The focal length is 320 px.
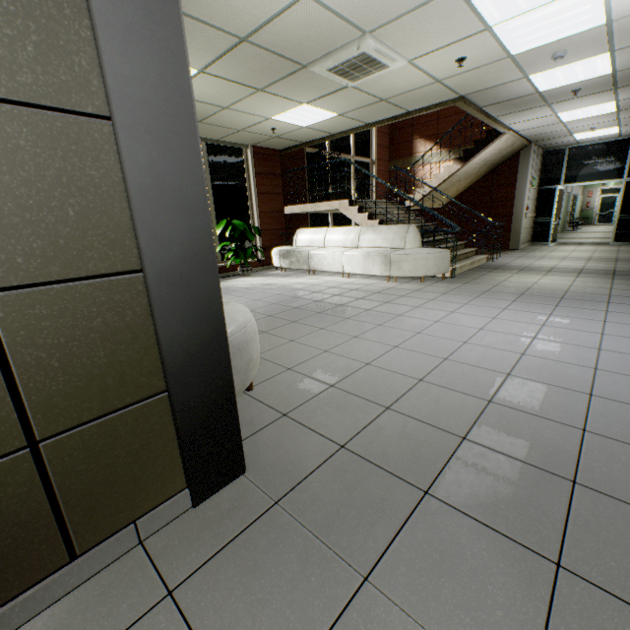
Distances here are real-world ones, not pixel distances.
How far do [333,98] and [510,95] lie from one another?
331cm

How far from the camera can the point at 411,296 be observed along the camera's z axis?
5.15 metres

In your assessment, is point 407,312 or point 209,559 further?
point 407,312

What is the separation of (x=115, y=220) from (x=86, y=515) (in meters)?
1.08

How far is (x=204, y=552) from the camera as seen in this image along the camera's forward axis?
1.27 m

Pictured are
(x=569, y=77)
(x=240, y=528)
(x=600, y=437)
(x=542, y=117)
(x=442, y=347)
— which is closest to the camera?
(x=240, y=528)

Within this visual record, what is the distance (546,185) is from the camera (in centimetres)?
1136

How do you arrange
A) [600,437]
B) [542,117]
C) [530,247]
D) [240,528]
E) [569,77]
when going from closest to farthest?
[240,528] → [600,437] → [569,77] → [542,117] → [530,247]

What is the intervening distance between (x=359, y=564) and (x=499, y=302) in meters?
4.32

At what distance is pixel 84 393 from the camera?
1102 mm

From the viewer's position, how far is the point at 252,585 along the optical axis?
1.14 meters

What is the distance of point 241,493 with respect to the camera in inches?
60.4

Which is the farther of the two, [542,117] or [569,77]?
[542,117]

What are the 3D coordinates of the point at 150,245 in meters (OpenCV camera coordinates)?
(-0.60, -0.25, 1.16)

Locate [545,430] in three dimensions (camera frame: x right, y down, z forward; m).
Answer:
(1.36, 0.68, 1.86)

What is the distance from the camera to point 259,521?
139 centimetres

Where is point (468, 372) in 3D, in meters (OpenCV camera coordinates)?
(1.26, 0.47, 2.59)

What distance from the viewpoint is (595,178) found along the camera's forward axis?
34.4 ft

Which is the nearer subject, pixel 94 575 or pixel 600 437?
pixel 94 575

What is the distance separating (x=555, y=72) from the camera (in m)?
4.91

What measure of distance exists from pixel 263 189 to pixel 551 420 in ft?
28.1

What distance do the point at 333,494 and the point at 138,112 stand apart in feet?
5.71

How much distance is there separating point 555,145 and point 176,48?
13.5 m
